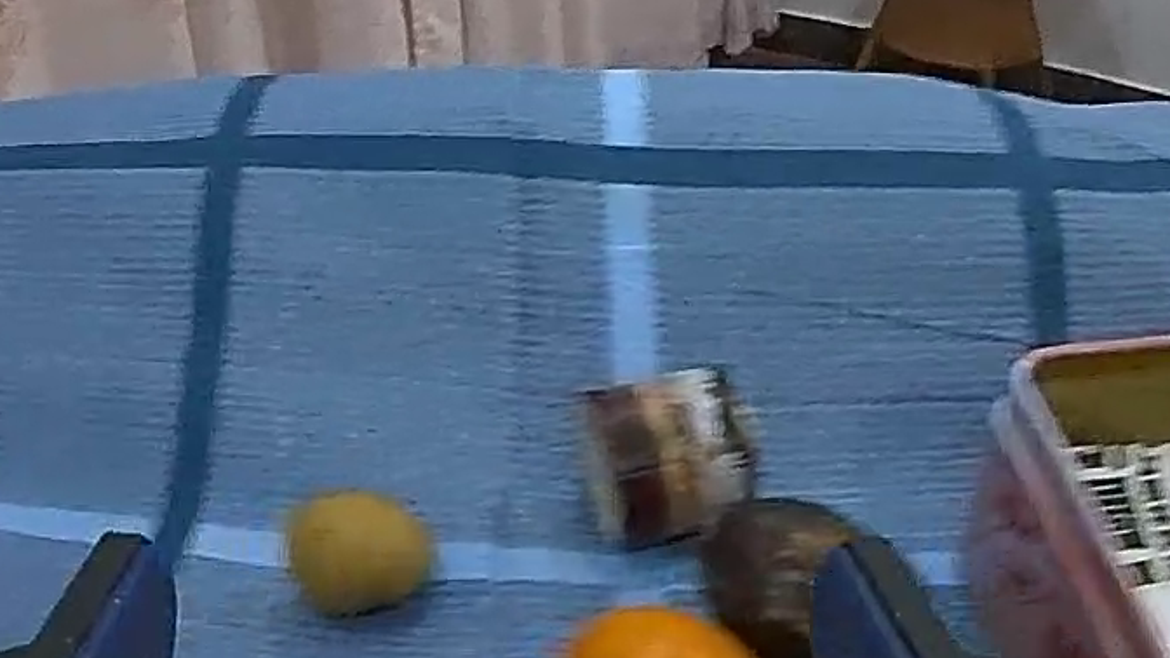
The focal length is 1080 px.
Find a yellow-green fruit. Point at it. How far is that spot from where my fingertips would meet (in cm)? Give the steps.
Where the fingertips would meet: at (482, 549), depth: about 13.1 cm
Yellow-green fruit: at (363, 554), depth: about 20.1 cm
Ahead = object depth - fingertip depth = 20.1 - 13.1 = 7.0 cm
Right of the fingertips: about -2.3 cm
Down from the fingertips: about 2.0 cm
Straight-line distance = sqrt(ahead^2 + right^2 + down^2) = sqrt(7.0^2 + (-2.3)^2 + 2.0^2) = 7.6 cm
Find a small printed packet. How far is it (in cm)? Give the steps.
Position in the image: (665, 462)
Edges: (588, 474), (755, 440)
Apparent size = sqrt((755 - 588)^2 + (474 - 440)^2) = 170 px
Actual size: about 3.4 cm
Depth = focal length * actual size / apparent size = 1080 * 3.4 / 170 = 21.6 cm
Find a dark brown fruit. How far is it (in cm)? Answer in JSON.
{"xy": [779, 575], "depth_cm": 17.4}
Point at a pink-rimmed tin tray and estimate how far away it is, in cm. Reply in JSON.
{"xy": [1102, 589], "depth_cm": 14.4}
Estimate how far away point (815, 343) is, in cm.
24.2
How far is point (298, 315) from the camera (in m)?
0.258
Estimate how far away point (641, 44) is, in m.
2.096
